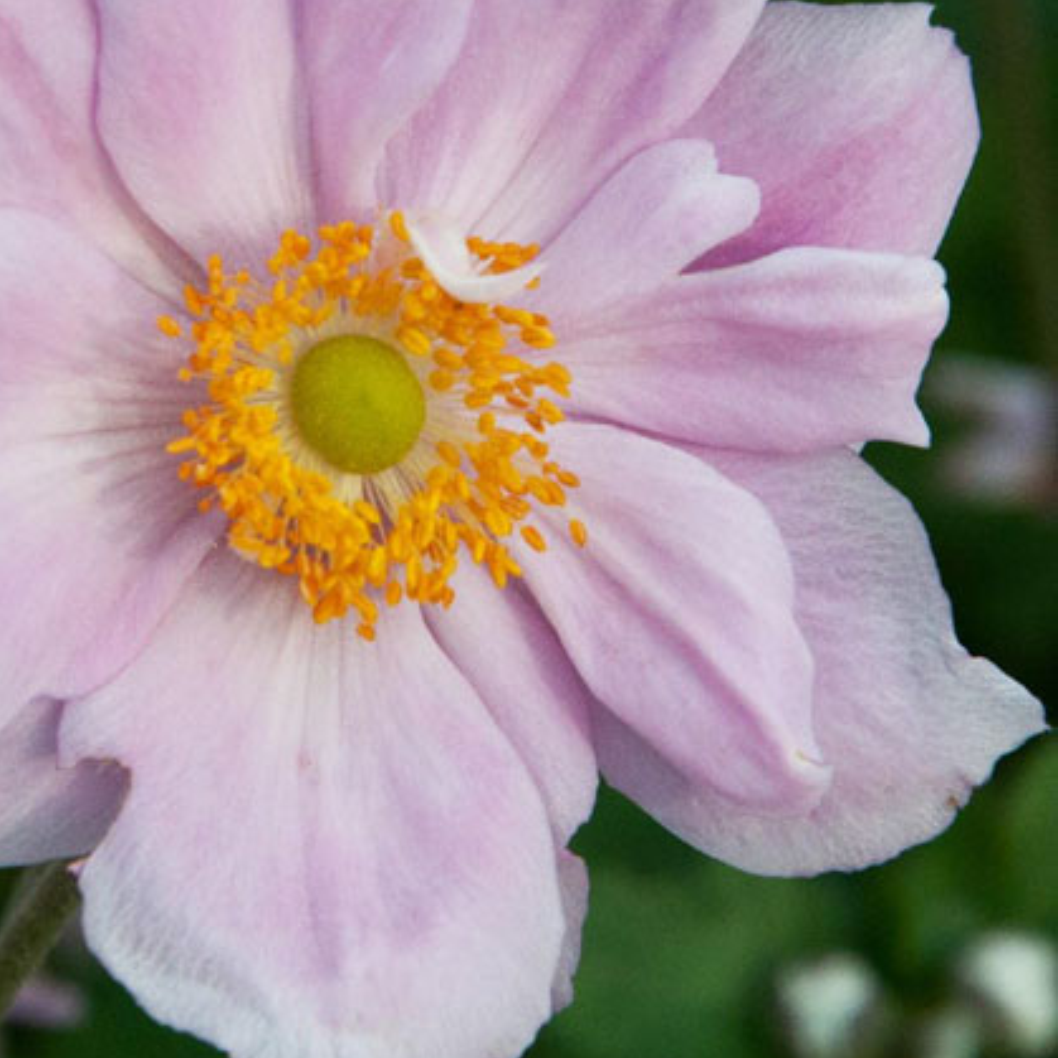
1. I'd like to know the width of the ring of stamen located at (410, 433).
0.020 m.
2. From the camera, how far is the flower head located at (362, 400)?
0.200 m.
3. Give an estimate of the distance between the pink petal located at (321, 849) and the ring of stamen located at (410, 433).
0.023 m.
